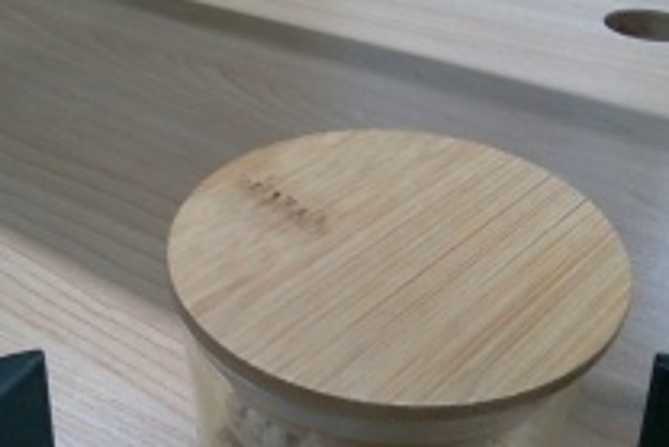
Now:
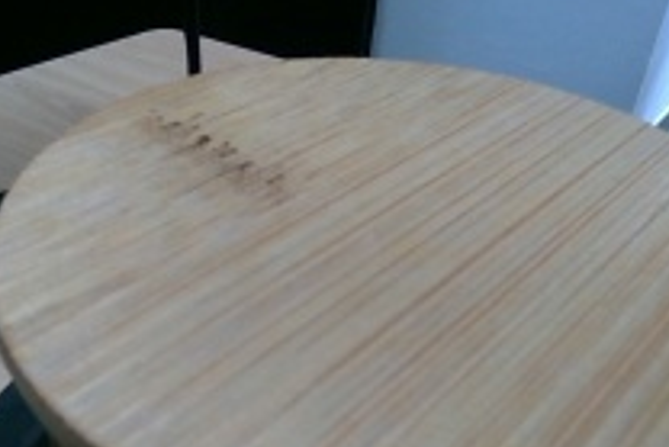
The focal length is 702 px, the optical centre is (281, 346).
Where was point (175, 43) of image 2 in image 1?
out of view
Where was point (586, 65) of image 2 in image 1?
out of view
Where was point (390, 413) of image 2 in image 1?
moved
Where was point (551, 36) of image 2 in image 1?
out of view
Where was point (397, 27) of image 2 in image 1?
out of view
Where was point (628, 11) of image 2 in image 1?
out of view
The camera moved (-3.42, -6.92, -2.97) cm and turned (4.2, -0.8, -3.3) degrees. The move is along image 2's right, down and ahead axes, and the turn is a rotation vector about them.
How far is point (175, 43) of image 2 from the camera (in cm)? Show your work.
Match in image 1: out of view, so can't triangulate
Depth by eye ~ 68.2 cm
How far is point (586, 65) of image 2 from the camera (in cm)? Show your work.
Match in image 1: out of view, so can't triangulate
Depth by eye ~ 165.0 cm
